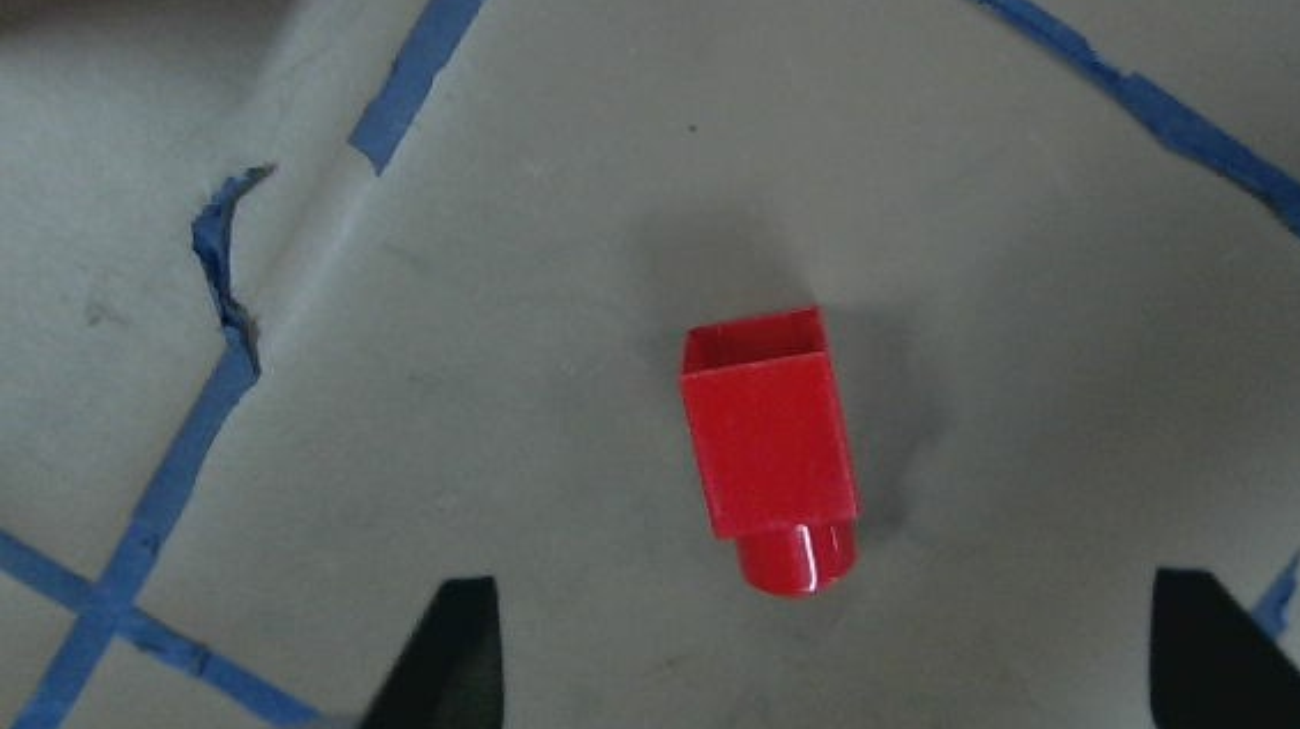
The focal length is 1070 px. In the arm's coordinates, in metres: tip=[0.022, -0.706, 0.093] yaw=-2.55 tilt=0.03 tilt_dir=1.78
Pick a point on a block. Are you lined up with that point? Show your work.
Block: at (769, 447)
Where the gripper would land: (803, 457)
Offset right in the picture: about -0.007 m
Offset up in the picture: about 0.002 m
Picture right, in the arm's axes = (cos(yaw), sin(yaw)) = (cos(-2.55), sin(-2.55)) = (-0.830, -0.558)
Picture up, in the arm's axes = (-sin(yaw), cos(yaw)) = (0.558, -0.830)
Move = offset right * picture right + offset up * picture up = -0.007 * (-0.830, -0.558) + 0.002 * (0.558, -0.830) = (0.007, 0.002) m
Target = tip + move = (0.022, -0.706) + (0.007, 0.002) = (0.029, -0.704) m
Distance to move = sqrt(0.007^2 + 0.002^2) = 0.007 m
Lined up (within 0.02 m)? 0.007 < 0.02, so yes
